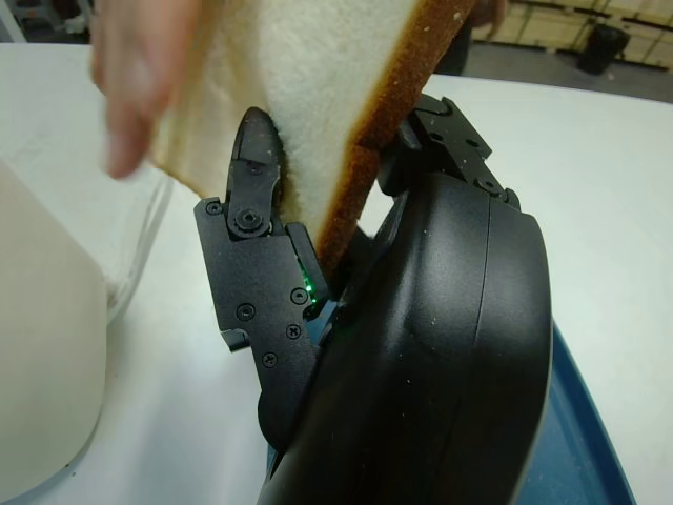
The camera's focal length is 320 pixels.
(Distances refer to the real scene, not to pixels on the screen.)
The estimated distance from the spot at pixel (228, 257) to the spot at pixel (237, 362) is 13 cm.
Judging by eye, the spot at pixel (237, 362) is 18 cm from the camera.
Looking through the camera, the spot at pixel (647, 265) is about 24 cm away.
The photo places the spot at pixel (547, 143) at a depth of 31 cm.
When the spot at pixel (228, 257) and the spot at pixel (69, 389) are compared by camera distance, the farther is the spot at pixel (69, 389).
